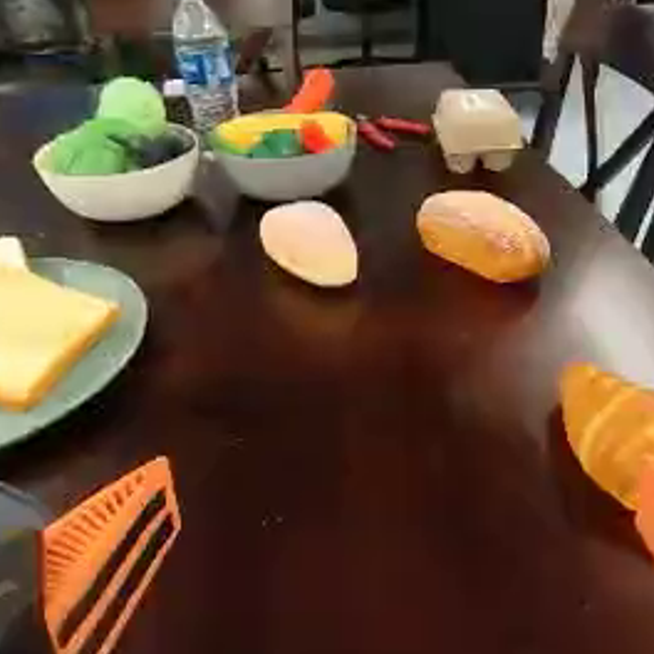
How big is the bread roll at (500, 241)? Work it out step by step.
Actual span ≈ 12.7 cm
Endpoints: (421, 205), (545, 262)
Span in pixels = sqrt((545 - 421)^2 + (262 - 205)^2) = 136 px
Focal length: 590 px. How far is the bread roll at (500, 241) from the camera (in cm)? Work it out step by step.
Depth = focal length * actual span / span in pixels = 590 * 12.7 / 136 = 55.1 cm
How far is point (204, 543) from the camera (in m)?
0.326
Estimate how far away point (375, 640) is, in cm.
28.4
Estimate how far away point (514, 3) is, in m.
2.969
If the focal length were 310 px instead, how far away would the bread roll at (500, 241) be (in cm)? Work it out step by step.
Depth = focal length * actual span / span in pixels = 310 * 12.7 / 136 = 28.9 cm
